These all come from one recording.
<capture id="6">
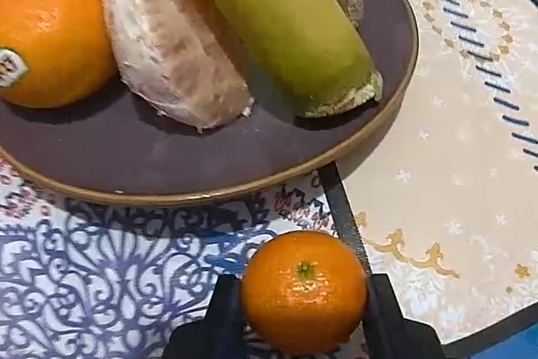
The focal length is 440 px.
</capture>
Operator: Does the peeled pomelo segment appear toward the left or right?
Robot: Left
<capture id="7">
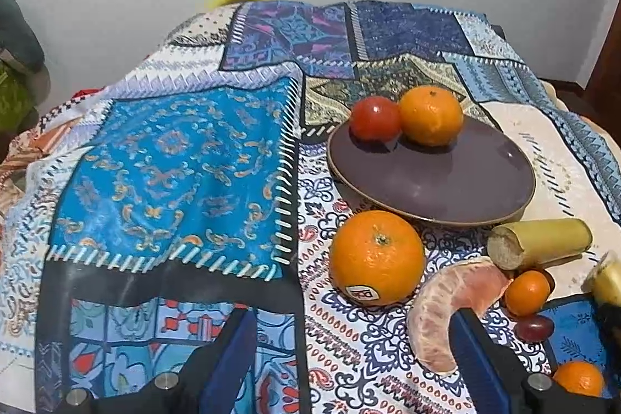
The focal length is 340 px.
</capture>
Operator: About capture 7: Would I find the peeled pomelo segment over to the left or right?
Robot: Right
